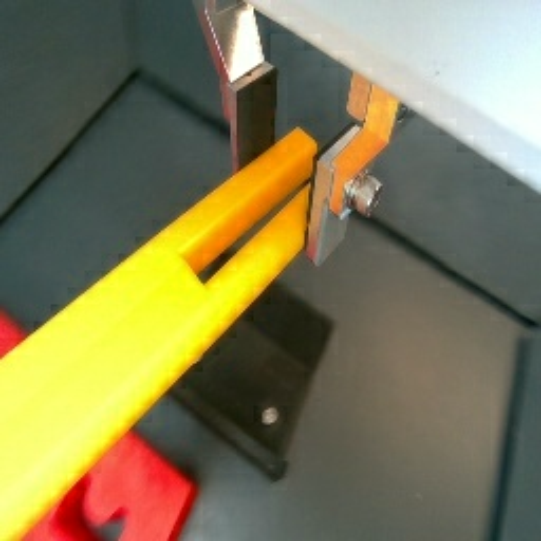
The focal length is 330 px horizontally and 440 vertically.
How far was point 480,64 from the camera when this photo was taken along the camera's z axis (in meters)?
0.058

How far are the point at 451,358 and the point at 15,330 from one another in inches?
14.93

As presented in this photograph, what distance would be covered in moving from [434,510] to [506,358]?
13.8 cm

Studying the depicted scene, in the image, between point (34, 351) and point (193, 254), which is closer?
point (34, 351)

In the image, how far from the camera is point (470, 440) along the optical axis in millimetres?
291

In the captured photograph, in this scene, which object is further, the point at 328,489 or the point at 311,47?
the point at 311,47

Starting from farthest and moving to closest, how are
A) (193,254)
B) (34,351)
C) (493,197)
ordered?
(493,197) > (193,254) > (34,351)

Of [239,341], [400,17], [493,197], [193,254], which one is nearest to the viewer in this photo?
[400,17]

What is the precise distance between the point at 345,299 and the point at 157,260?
0.245 metres

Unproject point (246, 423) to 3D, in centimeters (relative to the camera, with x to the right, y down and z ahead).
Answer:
(-1.5, 9.5, 27.6)

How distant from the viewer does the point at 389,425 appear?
291 mm

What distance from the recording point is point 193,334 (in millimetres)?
112

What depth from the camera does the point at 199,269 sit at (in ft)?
0.431

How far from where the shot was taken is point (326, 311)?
0.326 metres

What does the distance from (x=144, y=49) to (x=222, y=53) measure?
341 millimetres

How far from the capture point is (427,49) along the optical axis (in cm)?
6.3

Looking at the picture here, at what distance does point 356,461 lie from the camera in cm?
27.9

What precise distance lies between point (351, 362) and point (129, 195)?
0.868ft

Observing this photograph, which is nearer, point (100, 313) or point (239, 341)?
point (100, 313)

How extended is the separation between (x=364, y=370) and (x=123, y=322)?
250 mm

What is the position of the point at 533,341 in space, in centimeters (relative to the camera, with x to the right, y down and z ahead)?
(26.4, 5.0, 32.1)

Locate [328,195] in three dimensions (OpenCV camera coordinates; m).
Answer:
(0.023, -0.021, 0.119)

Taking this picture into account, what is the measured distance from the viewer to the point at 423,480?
27.7 centimetres
